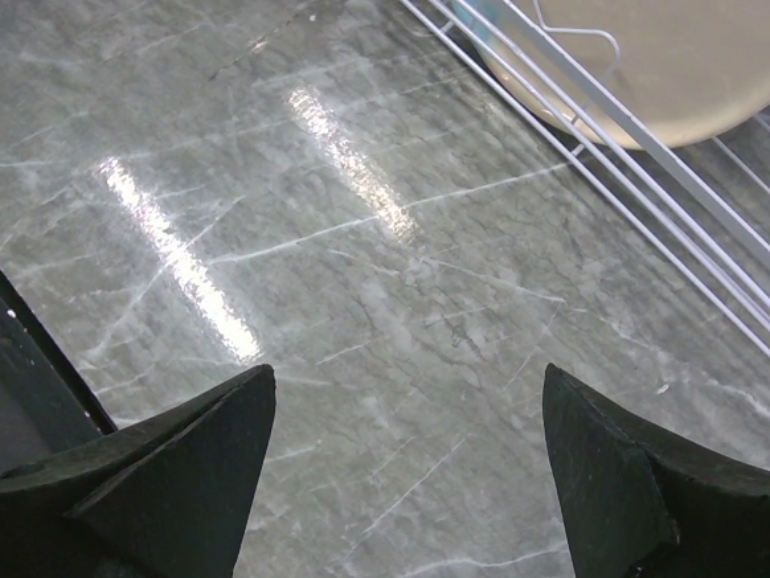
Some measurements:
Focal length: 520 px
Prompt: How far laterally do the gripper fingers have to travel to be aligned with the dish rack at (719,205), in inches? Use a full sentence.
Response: The TCP must translate sideways to align with the dish rack at (719,205), by 7.6 inches to the right.

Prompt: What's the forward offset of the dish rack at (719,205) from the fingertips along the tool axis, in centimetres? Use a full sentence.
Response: In the pointing direction, the distance still to close between the jaws and the dish rack at (719,205) is 18.7 centimetres.

